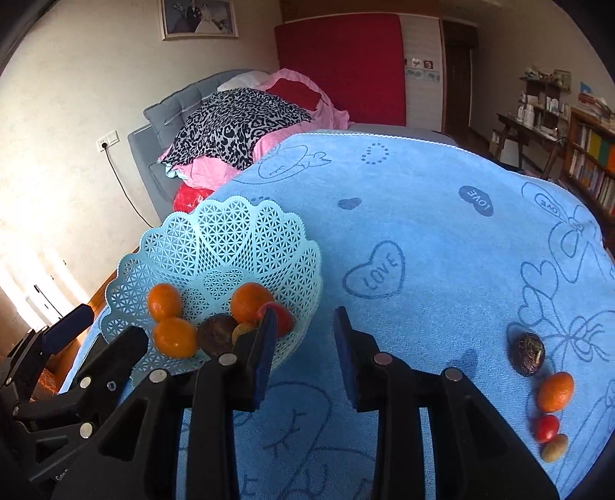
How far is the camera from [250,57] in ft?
6.93

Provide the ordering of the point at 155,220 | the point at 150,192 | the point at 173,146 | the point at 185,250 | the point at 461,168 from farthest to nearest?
the point at 155,220 → the point at 150,192 → the point at 173,146 → the point at 461,168 → the point at 185,250

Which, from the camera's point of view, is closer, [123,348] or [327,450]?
[123,348]

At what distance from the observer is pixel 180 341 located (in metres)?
0.17

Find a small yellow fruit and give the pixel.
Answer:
[554,448]

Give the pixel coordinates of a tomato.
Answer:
(547, 428)

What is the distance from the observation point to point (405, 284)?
8.48 inches

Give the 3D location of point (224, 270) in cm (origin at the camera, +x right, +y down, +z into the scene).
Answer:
(-9.0, 1.9, 25.1)

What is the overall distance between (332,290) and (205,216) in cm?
16.6

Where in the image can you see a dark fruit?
[527,353]

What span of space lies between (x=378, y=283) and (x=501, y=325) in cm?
13.7

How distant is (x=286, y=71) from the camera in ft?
6.13

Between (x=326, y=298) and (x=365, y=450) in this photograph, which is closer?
(x=365, y=450)

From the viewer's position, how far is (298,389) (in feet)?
0.52

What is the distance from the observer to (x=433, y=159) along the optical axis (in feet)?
1.23

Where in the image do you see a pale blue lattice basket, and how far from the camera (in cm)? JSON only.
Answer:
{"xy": [231, 231], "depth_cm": 26.0}

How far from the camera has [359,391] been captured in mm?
67

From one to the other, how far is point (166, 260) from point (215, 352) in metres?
0.14

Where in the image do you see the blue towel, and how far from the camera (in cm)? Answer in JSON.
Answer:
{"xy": [423, 239], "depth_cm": 25.3}

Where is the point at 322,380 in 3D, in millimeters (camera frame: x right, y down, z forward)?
(13, 97, 162)

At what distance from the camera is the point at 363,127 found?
214.0 centimetres

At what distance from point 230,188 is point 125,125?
1.57 metres
